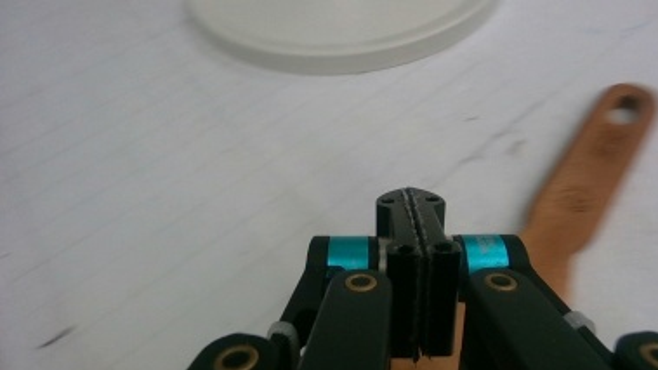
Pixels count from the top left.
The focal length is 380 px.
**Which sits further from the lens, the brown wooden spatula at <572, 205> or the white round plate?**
The white round plate

